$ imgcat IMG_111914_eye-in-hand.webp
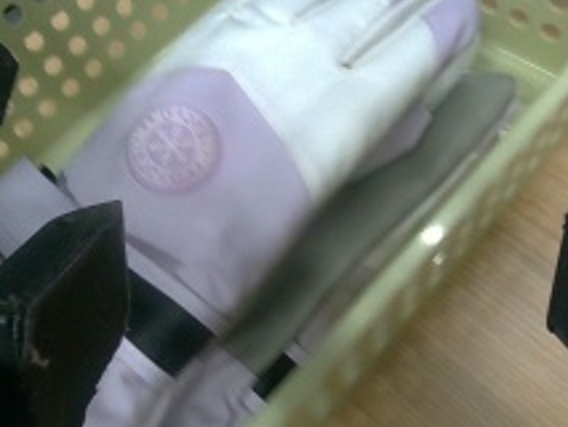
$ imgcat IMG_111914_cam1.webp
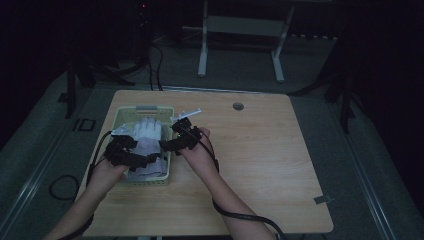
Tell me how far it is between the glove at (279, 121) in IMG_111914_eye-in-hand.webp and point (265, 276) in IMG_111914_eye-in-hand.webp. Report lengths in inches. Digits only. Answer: 2.0
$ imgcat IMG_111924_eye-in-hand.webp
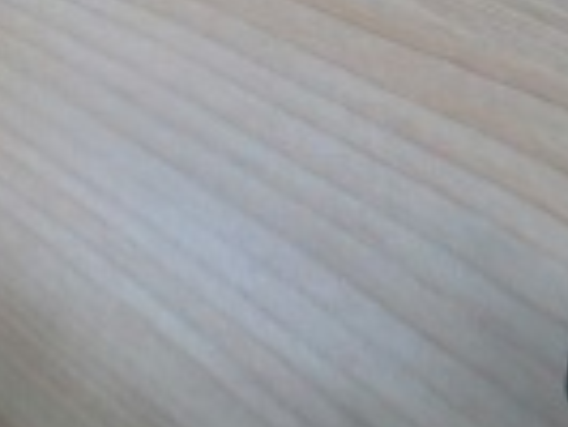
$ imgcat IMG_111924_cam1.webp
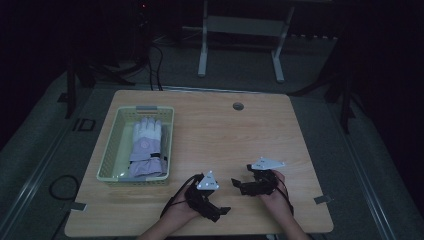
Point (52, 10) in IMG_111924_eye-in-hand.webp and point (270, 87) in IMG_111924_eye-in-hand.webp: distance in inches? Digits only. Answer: 1.8
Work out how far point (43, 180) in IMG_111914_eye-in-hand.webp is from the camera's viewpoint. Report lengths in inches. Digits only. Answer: 7.5
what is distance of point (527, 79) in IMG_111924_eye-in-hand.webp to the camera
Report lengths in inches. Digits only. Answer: 6.5
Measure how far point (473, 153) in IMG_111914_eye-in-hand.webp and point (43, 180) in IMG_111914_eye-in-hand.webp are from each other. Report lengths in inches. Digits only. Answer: 6.1
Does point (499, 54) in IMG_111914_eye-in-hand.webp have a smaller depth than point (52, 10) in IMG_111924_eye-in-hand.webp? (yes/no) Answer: no
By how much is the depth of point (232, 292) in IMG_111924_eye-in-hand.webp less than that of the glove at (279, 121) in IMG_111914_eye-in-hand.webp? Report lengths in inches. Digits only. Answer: 1.7
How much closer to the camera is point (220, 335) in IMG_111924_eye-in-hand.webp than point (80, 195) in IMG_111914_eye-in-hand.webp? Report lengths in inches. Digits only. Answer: 2.0
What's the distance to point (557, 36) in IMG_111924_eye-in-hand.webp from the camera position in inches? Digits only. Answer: 6.8
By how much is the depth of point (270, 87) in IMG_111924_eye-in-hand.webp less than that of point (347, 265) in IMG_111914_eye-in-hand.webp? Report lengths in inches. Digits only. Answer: 1.5
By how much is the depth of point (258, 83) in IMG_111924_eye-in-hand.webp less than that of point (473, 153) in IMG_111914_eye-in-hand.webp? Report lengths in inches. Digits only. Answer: 2.2
